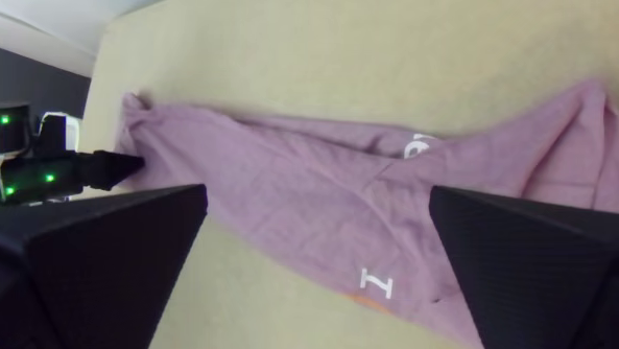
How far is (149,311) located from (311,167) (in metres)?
0.233

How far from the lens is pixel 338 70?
0.967ft

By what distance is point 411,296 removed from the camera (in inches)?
9.72

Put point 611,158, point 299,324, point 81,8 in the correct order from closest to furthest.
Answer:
point 611,158, point 299,324, point 81,8

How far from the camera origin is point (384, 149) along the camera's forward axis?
268 mm

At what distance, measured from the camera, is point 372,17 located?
0.280m

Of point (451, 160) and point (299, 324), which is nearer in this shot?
point (451, 160)

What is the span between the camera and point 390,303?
0.838 ft

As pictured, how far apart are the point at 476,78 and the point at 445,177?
2.89 inches

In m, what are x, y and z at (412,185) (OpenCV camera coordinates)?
(0.074, 0.009, 0.252)

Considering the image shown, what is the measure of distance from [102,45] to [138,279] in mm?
732

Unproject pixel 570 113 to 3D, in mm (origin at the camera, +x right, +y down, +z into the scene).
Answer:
(172, -32, 189)

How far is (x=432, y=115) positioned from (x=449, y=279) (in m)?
0.119

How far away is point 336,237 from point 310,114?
108 mm

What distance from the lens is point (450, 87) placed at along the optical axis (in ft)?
0.787

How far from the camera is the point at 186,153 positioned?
0.404m

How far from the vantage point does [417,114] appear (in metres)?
0.254

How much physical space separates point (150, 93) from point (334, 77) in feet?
1.004

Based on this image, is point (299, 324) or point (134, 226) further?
point (299, 324)

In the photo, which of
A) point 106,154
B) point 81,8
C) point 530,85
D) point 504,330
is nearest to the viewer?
point 504,330

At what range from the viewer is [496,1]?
219mm

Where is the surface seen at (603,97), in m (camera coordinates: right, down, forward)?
(0.195, -0.039, 0.174)

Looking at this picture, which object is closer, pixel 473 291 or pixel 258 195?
pixel 473 291
